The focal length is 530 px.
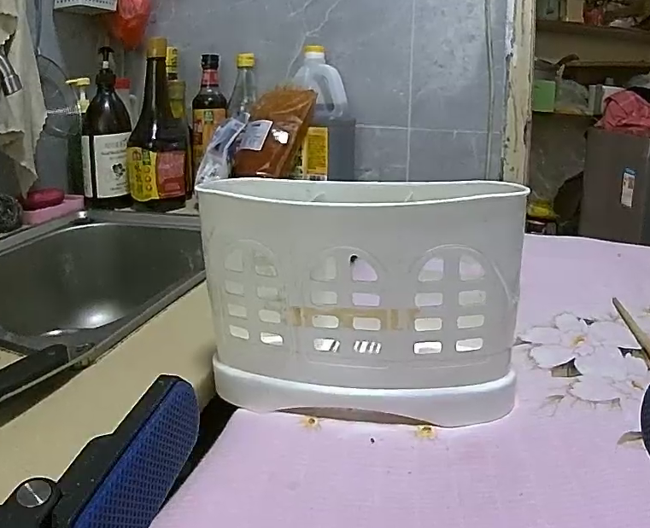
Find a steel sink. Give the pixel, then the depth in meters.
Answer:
(62, 270), 0.709 meters

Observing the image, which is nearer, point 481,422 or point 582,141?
point 481,422

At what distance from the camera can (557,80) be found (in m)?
1.823

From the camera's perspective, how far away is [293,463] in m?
0.254

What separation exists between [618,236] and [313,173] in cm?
92.0

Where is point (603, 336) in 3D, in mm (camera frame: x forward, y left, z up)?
(360, -211, -59)

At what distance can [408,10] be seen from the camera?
2.609ft

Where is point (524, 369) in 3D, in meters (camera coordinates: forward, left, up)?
(0.332, -0.132, -0.073)

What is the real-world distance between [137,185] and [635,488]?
76.1 centimetres

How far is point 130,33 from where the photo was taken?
865 mm

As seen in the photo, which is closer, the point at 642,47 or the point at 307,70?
the point at 307,70

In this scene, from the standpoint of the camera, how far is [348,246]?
0.261m

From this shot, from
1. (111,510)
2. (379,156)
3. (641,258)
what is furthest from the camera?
(379,156)

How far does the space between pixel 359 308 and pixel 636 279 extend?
364 mm

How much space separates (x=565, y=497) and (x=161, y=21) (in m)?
1.013

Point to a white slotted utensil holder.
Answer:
[363,292]

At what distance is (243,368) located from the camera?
1.014 feet

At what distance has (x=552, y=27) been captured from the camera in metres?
1.825

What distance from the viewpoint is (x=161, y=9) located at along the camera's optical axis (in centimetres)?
91.0
